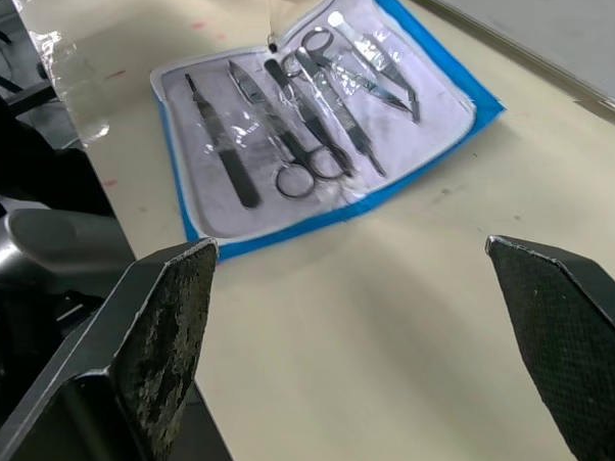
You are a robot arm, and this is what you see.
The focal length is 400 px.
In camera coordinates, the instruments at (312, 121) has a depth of 25.1 cm.
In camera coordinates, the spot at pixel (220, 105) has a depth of 27.2 cm.
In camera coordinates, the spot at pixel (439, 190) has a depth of 21.7 cm.
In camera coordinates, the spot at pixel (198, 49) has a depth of 32.1 cm.
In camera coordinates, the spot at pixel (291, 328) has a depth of 18.7 cm.
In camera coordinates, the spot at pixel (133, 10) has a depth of 37.8 cm.
